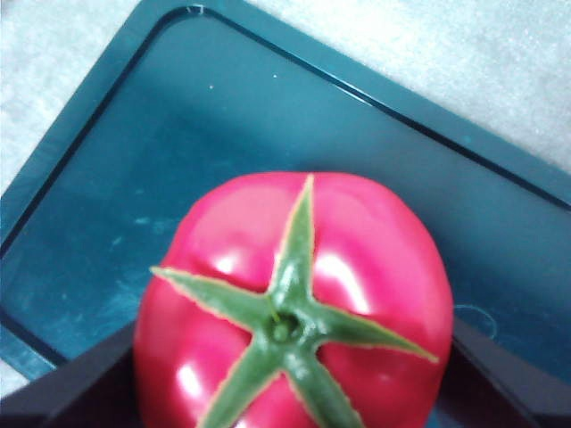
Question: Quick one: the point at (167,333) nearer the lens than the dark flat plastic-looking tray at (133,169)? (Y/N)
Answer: Y

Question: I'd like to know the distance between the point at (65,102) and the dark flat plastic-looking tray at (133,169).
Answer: 0.042 m

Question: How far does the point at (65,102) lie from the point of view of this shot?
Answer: 0.161 m

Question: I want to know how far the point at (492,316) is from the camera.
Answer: 0.133 m

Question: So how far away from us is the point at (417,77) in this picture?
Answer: 0.150 m

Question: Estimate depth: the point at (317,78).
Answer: 0.150 m

